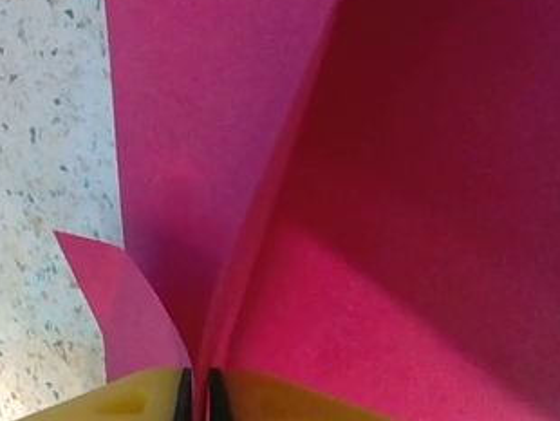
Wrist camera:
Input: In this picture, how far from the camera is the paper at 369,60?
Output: around 99 mm
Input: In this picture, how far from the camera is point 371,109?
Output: around 101 mm
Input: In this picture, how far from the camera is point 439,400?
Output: around 112 mm
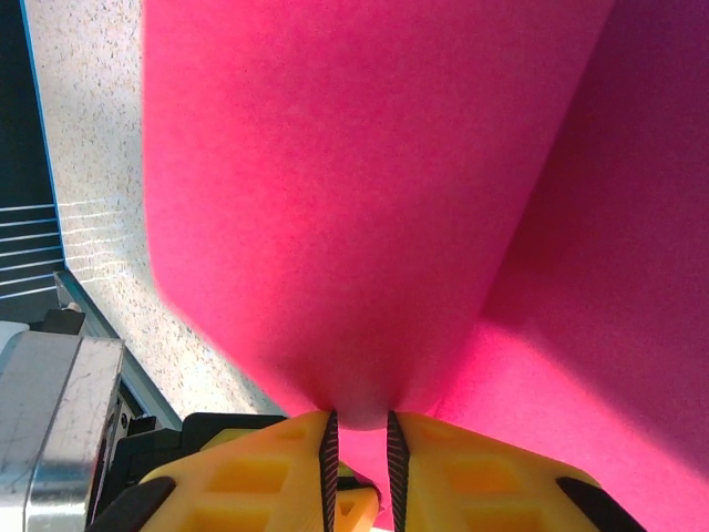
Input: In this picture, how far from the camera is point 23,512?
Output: around 82 mm
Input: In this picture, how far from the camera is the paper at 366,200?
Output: around 86 mm
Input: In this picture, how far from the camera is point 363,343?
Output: around 95 mm
